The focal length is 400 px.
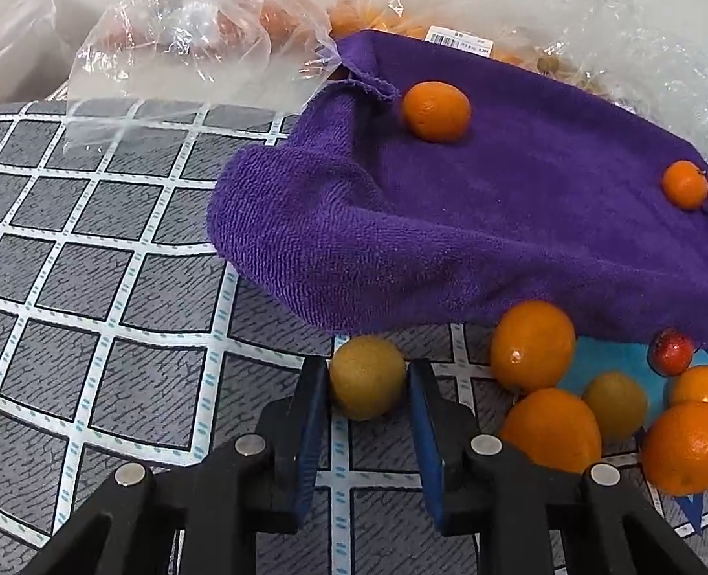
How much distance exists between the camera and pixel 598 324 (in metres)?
0.142

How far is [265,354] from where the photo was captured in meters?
0.126

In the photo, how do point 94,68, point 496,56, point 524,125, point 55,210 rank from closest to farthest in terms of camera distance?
1. point 55,210
2. point 94,68
3. point 524,125
4. point 496,56

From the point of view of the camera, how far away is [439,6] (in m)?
0.291

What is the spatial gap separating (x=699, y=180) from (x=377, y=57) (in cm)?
26.6

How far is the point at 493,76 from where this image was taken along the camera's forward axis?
0.251 m

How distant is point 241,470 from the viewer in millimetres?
68

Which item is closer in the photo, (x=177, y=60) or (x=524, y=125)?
(x=177, y=60)

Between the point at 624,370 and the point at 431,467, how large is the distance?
123 mm

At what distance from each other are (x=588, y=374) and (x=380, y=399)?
0.302ft

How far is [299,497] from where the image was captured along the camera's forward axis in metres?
0.067

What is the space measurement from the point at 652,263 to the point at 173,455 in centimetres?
25.0

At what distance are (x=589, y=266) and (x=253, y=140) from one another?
0.166 meters

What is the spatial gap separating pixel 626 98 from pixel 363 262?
13.77 inches

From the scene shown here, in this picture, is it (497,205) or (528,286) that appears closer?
(528,286)

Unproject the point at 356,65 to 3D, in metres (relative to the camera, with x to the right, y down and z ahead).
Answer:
(0.001, -0.121, 0.194)

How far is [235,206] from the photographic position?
10.9 centimetres

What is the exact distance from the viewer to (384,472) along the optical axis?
0.110 metres

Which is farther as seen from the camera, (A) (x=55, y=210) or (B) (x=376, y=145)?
(B) (x=376, y=145)

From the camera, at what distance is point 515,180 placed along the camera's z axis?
205mm

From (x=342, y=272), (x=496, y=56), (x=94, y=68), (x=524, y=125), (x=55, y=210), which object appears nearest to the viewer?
(x=342, y=272)

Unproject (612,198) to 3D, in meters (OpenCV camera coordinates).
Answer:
(0.170, -0.057, 0.217)

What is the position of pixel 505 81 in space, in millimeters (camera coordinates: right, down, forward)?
(112, -152, 253)
